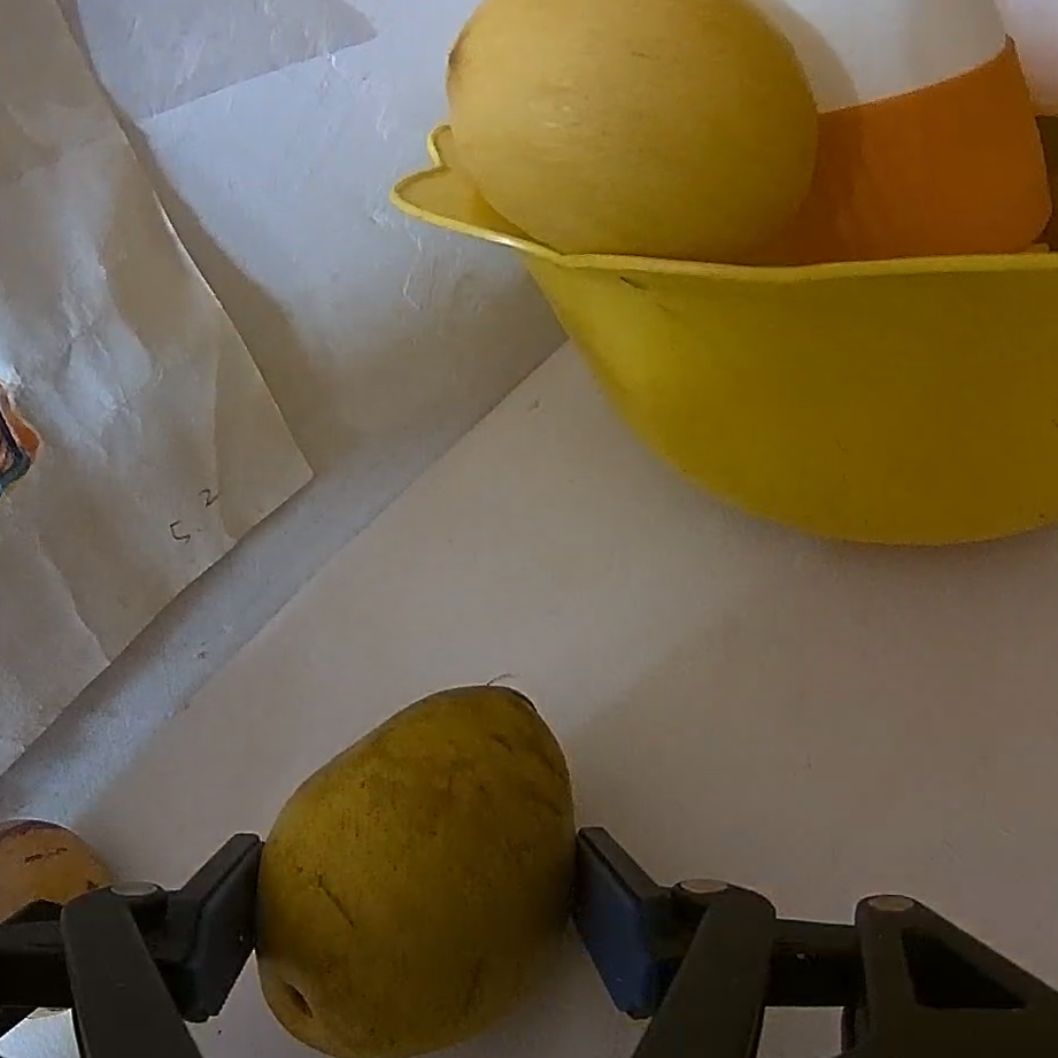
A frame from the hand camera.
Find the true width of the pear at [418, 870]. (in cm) Looks like 4.6cm.
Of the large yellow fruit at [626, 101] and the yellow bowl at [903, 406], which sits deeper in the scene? That would be the yellow bowl.
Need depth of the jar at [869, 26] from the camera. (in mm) I'd say 102mm.
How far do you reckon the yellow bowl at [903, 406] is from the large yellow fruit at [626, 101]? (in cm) Close to 6.7cm.
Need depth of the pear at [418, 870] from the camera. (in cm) That's 11.3cm.
